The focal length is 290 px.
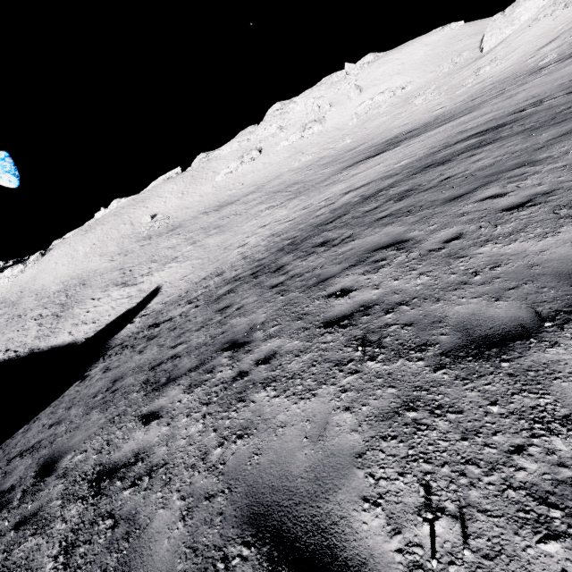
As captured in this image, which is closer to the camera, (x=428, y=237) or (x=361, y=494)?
(x=361, y=494)

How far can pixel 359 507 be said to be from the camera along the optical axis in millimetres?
2090

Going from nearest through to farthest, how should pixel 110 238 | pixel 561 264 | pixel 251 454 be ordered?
1. pixel 251 454
2. pixel 561 264
3. pixel 110 238

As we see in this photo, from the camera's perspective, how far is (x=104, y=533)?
10.3ft

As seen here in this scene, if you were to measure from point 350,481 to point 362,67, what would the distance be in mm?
85043

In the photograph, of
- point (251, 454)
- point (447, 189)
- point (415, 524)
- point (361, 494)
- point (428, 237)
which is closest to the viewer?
point (415, 524)

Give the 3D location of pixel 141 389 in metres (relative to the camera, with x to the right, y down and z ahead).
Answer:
(-3.44, 2.46, 6.81)

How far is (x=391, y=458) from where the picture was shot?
2.29 meters

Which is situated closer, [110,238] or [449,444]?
[449,444]

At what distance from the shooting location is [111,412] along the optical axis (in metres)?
6.44

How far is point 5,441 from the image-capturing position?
34.3 feet

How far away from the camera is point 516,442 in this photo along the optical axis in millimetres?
2021

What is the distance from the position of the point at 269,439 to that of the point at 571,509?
239cm

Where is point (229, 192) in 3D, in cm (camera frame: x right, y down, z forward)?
(-1200, -1975, 6047)

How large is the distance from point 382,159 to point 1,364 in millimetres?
41072

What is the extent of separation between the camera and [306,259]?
9.73m

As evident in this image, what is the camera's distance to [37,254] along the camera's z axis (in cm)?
7081

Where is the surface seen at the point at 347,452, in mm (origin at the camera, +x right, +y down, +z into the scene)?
(541, 1473, 2527)

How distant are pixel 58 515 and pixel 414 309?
5.62 m

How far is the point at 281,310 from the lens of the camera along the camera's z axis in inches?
251

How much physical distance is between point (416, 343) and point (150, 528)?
3.42m

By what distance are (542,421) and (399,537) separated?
1315 mm

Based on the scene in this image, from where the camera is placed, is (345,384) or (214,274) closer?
(345,384)
